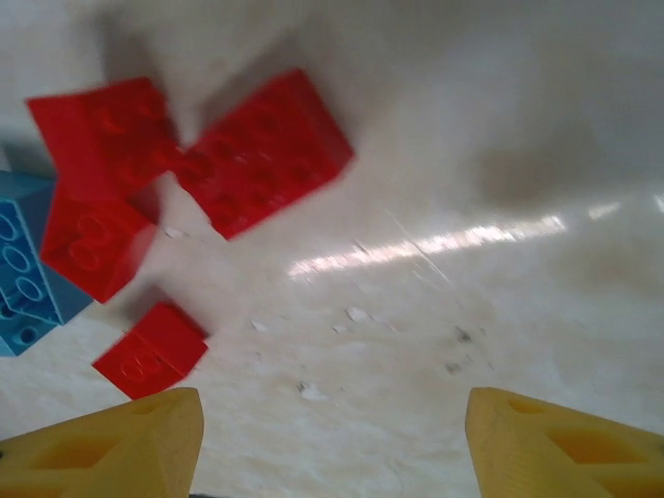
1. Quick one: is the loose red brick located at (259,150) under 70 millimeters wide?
yes
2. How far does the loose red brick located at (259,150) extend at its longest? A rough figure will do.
close to 49 millimeters
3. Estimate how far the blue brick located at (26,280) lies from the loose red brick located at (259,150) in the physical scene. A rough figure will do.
About 137 millimeters apart.
